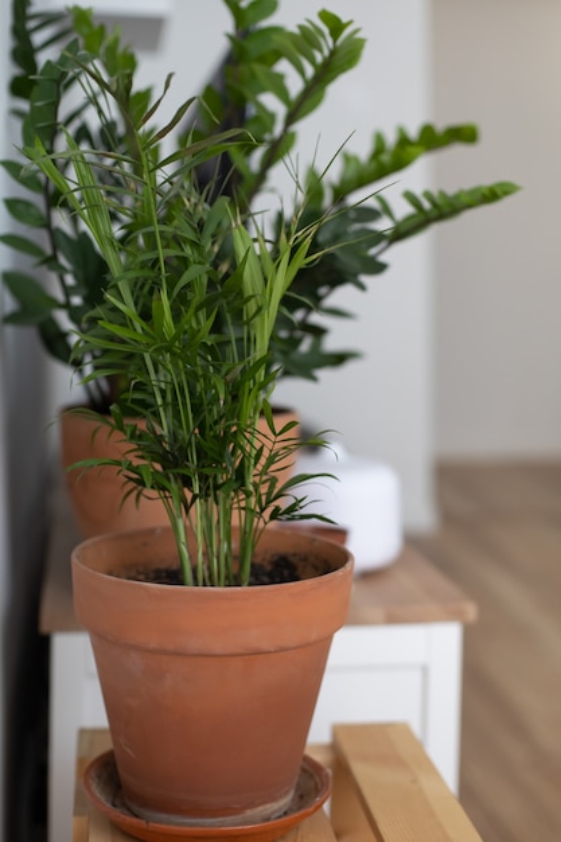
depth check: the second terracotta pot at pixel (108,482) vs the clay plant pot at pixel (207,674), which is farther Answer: The second terracotta pot.
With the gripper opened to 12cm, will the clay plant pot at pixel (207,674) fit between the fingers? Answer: No.
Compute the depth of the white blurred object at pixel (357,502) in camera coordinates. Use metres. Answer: 1.768m.
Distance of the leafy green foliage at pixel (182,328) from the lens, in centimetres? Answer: 109.5cm.
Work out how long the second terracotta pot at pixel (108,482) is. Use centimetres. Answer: 19.7cm.
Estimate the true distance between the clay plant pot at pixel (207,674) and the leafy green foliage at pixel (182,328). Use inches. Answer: 9.0in.
